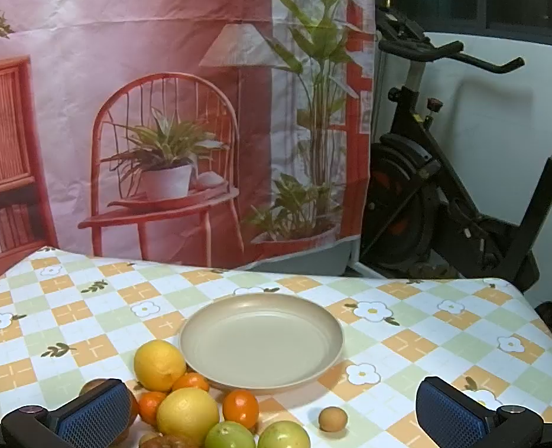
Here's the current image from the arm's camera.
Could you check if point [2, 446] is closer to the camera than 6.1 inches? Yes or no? yes
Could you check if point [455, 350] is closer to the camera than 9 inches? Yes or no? no
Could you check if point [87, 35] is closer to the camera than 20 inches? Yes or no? no
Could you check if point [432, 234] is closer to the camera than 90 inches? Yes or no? yes
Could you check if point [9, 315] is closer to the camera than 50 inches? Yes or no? yes
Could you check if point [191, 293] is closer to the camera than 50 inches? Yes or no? yes
